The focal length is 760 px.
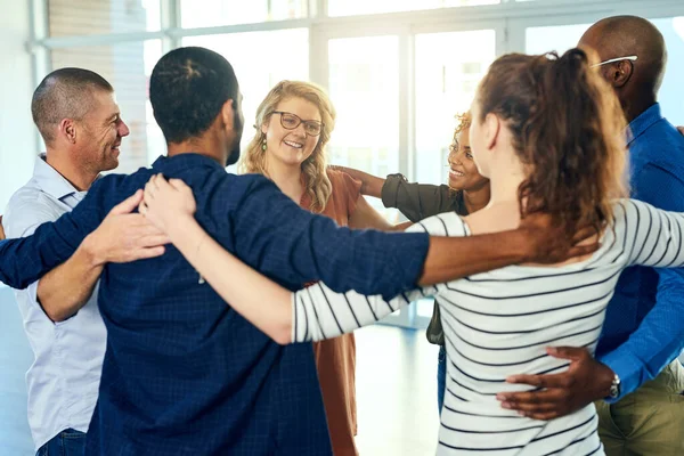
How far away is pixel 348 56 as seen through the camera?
710 centimetres

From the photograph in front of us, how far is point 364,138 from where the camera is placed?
283 inches

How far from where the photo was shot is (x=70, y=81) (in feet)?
7.85

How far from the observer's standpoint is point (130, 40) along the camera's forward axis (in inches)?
349

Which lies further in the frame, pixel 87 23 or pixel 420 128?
pixel 87 23

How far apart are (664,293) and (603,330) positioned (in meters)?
0.21

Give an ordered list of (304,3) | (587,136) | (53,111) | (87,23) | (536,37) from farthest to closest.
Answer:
(87,23) → (304,3) → (536,37) → (53,111) → (587,136)

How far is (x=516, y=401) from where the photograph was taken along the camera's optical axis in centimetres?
133

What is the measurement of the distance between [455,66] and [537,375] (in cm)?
549

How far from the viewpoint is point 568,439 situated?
54.8 inches

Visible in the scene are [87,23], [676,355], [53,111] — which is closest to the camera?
[676,355]

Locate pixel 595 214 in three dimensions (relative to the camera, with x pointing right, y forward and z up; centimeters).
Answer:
(44, 132, 2)

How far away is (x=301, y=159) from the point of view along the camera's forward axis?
2.93 m

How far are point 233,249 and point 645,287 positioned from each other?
105 cm

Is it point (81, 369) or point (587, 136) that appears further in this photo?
point (81, 369)

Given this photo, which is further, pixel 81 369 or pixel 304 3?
pixel 304 3

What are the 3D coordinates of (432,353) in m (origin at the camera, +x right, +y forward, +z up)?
(0.70, 5.86, -0.97)

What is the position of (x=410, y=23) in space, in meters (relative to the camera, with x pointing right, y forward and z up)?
(0.60, 6.62, 1.79)

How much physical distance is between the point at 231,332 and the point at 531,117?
649 mm

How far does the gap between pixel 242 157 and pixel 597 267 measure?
204 cm

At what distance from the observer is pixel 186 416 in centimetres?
139

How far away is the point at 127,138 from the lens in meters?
9.21

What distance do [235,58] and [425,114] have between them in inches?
95.5
